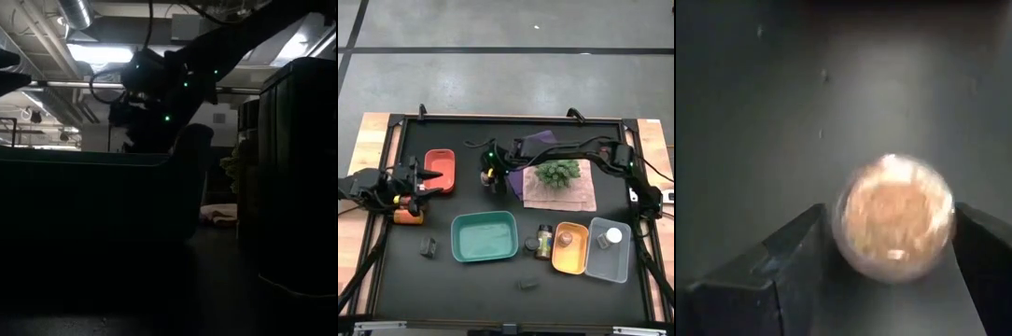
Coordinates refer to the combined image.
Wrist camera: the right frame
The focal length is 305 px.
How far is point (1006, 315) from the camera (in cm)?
7.3
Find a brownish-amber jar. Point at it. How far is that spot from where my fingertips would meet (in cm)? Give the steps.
Where the fingertips would meet: at (886, 219), depth ≈ 10.9 cm
Brownish-amber jar: at (894, 216), depth ≈ 9.9 cm
Ahead = object depth - fingertip depth = 9.9 - 10.9 = -1.0 cm
Right of the fingertips ≈ 0.1 cm
Down from the fingertips ≈ -0.2 cm
Distance = √(ahead² + right² + down²) = √((-1.0)² + 0.1² + (-0.2)²) = 1.0 cm
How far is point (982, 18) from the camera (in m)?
0.168
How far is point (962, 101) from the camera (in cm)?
15.8
